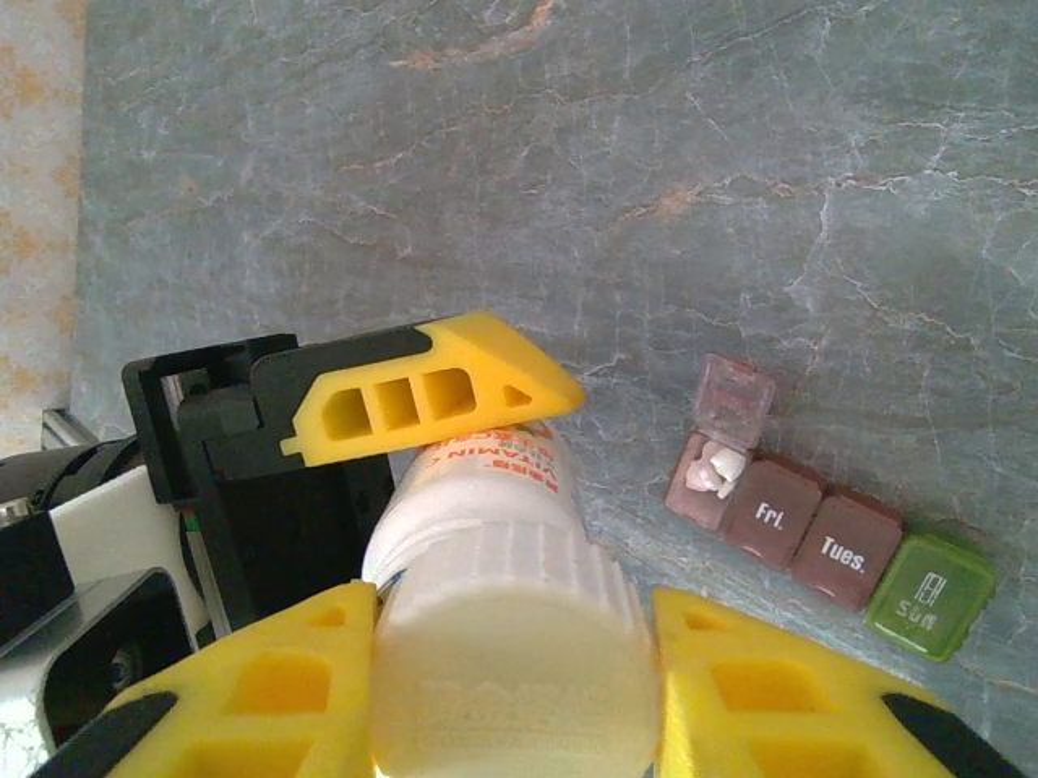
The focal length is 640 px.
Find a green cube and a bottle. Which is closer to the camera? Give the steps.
Green cube: pixel (935, 590), depth ≈ 21.6 cm
Bottle: pixel (513, 671), depth ≈ 7.8 cm
Comparison: 7.8 < 21.6
Closer: bottle
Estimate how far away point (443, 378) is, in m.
0.14
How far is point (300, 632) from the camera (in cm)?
7.6
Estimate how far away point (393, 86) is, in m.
0.35
